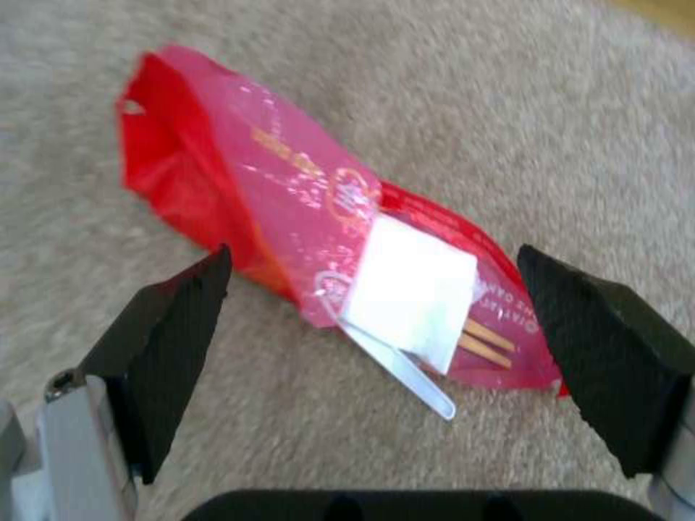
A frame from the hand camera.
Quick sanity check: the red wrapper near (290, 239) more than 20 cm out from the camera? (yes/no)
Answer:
No
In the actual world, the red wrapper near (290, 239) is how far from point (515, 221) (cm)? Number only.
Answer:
13.2
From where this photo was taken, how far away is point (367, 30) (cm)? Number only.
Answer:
24.1
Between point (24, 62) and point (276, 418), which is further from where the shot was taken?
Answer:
point (24, 62)
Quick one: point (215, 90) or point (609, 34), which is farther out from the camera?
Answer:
point (609, 34)
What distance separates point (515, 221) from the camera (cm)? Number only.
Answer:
20.3
